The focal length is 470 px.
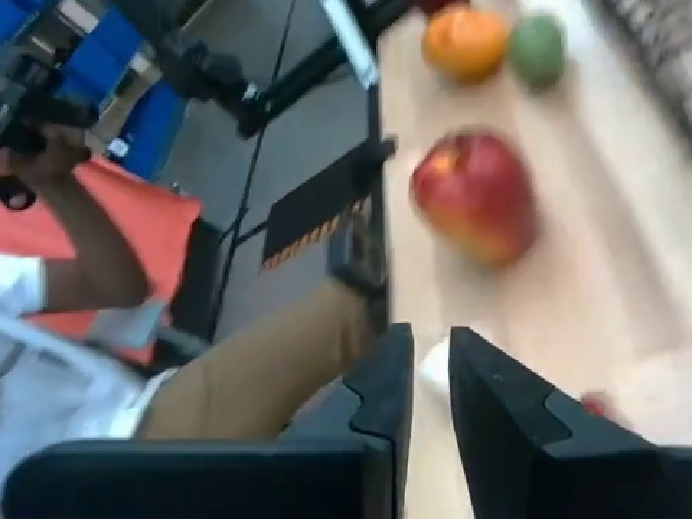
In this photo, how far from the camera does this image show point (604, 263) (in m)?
0.267

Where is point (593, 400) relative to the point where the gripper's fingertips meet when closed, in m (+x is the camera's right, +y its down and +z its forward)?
(0.110, 0.055, 0.128)

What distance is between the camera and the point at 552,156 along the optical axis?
1.100 feet

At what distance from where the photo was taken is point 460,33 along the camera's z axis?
0.418 m

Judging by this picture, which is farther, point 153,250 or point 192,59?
point 153,250

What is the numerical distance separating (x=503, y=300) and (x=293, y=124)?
2.875 m

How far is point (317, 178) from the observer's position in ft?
7.917

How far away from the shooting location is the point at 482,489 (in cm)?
7.9

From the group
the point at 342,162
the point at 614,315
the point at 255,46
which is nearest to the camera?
the point at 614,315

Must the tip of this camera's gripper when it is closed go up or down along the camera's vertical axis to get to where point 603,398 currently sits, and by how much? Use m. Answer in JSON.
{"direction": "down", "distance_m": 0.054}

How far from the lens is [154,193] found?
8.579 feet

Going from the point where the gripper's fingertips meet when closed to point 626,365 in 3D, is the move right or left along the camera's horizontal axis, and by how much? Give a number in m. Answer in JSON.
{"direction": "right", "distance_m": 0.126}

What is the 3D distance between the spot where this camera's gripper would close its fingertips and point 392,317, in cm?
26.3

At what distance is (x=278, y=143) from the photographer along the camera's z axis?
9.900 ft

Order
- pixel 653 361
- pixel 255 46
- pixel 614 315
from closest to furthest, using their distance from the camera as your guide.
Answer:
pixel 653 361 → pixel 614 315 → pixel 255 46

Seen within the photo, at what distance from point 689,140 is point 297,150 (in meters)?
2.600

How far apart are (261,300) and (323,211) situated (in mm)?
503

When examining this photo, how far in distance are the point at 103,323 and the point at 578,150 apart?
33.84 inches

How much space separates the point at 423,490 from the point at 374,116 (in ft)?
1.362

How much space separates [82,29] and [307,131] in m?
2.319

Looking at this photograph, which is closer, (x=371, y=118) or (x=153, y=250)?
(x=371, y=118)

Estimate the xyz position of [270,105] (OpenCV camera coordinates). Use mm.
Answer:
(-122, -251, 783)

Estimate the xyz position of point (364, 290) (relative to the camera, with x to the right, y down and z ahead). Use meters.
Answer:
(0.015, 0.025, 0.378)

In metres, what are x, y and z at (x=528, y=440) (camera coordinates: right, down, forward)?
(0.024, 0.024, 0.059)

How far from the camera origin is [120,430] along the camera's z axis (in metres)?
0.787

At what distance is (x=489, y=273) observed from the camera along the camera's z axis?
324mm

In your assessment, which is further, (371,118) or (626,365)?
(371,118)
